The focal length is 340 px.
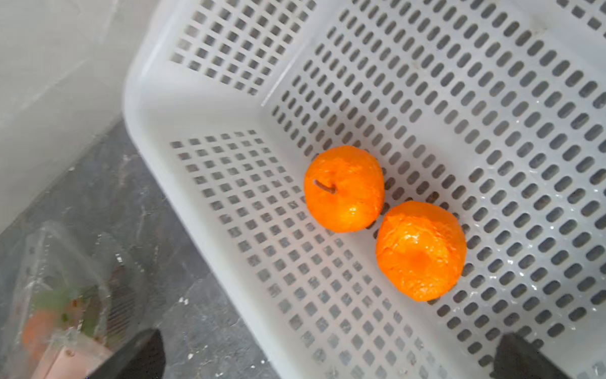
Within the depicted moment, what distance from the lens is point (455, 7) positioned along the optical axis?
22.0 cm

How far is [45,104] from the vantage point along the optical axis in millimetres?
351

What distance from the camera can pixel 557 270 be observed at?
207 millimetres

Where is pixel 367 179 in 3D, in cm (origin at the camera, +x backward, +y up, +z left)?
(-22.3, 0.7, -4.3)

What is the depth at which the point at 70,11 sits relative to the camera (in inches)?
10.51

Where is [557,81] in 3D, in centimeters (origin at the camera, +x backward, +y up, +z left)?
(-19.6, 6.4, -16.2)

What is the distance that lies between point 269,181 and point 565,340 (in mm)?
220

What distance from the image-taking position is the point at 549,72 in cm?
19.7

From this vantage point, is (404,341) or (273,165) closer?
(404,341)

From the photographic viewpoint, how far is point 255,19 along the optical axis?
242mm

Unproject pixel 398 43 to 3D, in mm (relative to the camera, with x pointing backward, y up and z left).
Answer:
(-241, 103, -72)

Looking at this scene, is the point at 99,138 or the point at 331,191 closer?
the point at 331,191

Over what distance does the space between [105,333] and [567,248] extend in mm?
472

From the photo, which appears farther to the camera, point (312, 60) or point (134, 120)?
point (312, 60)

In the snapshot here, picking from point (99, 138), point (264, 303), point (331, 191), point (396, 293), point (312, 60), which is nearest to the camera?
point (264, 303)

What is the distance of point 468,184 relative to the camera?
0.744 ft

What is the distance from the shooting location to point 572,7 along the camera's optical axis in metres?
0.17

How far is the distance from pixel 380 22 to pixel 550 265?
19.8cm

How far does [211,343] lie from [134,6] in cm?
29.8

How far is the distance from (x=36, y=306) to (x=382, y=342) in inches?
15.39

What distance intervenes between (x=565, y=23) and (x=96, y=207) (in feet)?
1.63

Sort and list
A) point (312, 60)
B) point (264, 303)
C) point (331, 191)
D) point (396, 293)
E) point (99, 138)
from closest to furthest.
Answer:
point (264, 303) < point (331, 191) < point (396, 293) < point (312, 60) < point (99, 138)

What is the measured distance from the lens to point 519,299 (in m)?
0.22
